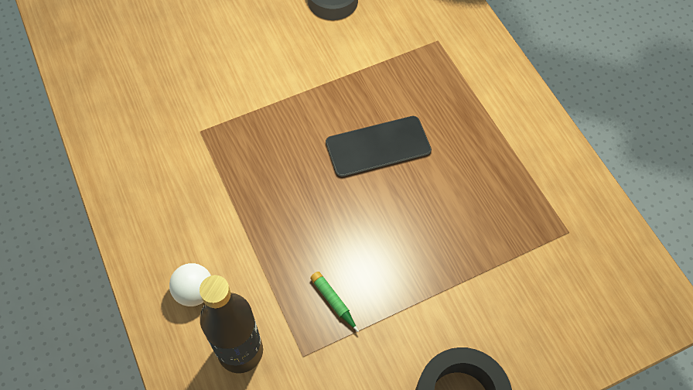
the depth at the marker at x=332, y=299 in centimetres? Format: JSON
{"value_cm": 96.3}

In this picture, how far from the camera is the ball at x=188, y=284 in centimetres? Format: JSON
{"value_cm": 93.0}

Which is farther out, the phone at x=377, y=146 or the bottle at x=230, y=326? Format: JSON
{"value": "phone"}

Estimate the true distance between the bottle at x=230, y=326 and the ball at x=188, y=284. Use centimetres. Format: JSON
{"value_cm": 15.9}

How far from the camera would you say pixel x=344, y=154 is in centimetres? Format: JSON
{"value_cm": 107.6}

